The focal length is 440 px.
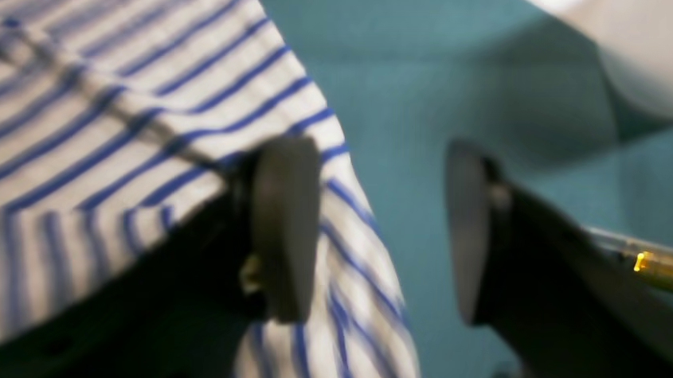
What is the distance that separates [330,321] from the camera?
20.0cm

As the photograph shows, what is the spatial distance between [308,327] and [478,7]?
6.91 inches

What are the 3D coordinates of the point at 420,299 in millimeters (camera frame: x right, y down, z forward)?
(40, 52, 203)

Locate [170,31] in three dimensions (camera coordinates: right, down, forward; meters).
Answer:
(-0.077, -0.074, 0.213)

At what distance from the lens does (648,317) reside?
0.054 m

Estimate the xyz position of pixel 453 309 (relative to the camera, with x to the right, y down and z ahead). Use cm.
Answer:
(5.6, 5.8, 20.3)

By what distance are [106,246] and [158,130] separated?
5.8 centimetres

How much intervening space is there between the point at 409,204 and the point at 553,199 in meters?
0.071

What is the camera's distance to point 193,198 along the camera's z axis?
0.687 ft

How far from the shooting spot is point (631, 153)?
0.673 feet

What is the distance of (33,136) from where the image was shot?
21.5 cm

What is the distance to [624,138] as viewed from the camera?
0.206 meters

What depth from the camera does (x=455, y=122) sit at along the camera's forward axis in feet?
0.686

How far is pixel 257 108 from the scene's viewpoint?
0.209 metres

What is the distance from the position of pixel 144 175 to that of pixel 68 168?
3.5cm

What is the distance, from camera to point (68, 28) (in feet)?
0.709

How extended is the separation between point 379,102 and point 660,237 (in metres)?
0.155

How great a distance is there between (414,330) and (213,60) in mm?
158
